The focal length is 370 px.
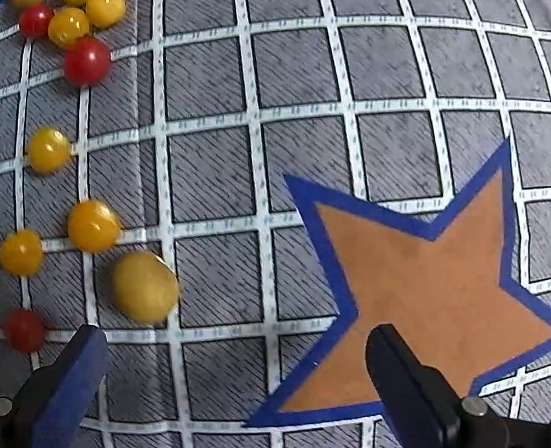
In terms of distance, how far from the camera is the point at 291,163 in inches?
5.86

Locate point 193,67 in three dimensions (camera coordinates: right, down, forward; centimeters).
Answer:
(-3.5, -6.9, 15.1)

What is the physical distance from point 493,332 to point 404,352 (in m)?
0.09

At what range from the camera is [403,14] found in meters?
0.15

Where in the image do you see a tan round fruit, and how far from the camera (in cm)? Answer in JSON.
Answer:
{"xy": [145, 287], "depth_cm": 13.7}

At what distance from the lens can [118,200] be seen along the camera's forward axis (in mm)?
149

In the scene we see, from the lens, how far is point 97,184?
0.491 feet

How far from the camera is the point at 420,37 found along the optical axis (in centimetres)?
15.0

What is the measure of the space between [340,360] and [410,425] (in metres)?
0.07

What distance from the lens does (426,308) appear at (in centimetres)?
14.6

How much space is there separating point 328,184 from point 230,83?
5.9 cm

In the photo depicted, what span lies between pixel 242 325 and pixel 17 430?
10.0cm

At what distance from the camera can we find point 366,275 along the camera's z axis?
0.15 m

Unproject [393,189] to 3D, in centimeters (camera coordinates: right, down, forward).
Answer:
(4.9, -1.4, 14.8)

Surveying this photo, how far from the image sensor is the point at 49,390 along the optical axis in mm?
68
